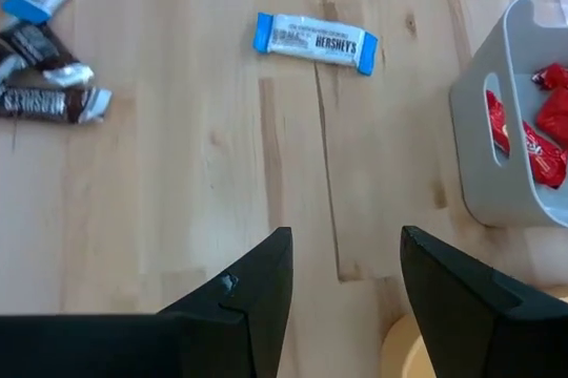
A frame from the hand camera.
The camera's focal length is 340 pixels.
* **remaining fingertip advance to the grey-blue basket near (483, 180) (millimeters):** 117
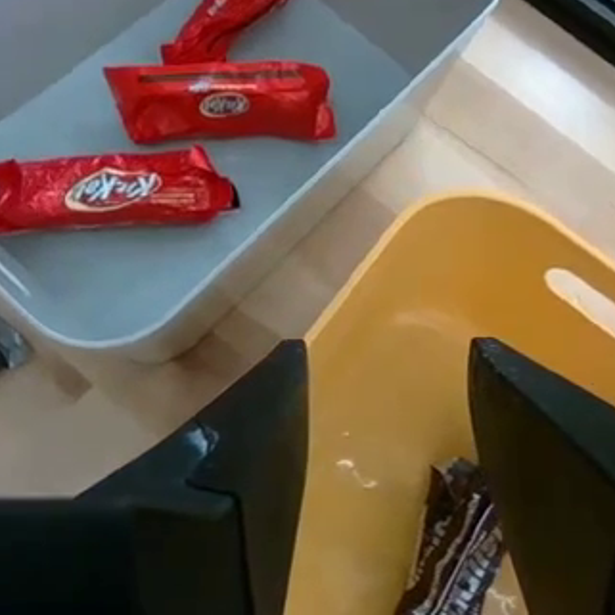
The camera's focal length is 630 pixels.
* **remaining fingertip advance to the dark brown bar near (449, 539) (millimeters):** 66
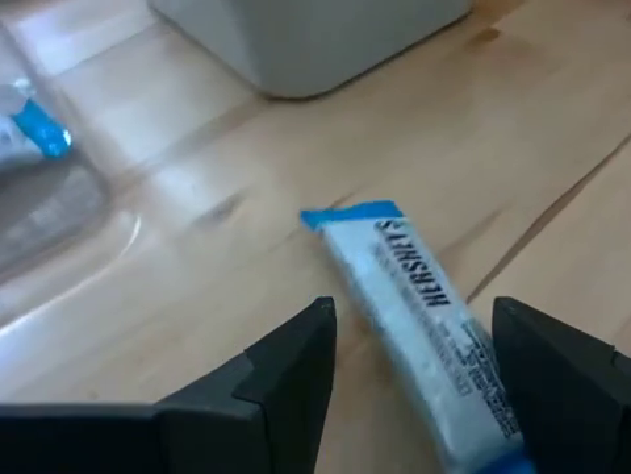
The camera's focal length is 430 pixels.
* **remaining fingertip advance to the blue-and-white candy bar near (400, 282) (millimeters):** 6
